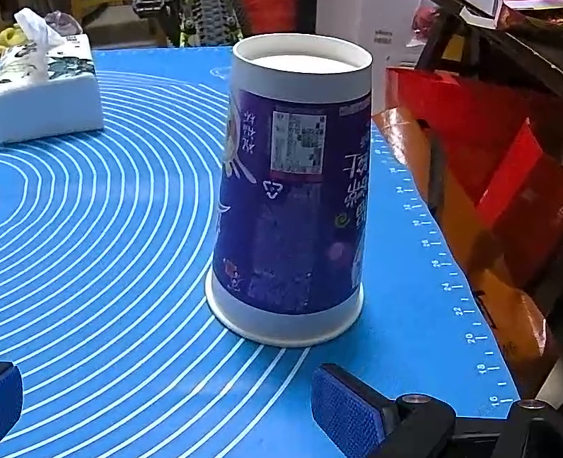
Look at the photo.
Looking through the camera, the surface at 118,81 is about 19.8in away.
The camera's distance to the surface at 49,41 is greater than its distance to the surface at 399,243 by 3.9in.
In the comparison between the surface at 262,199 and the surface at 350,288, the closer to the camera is the surface at 262,199.
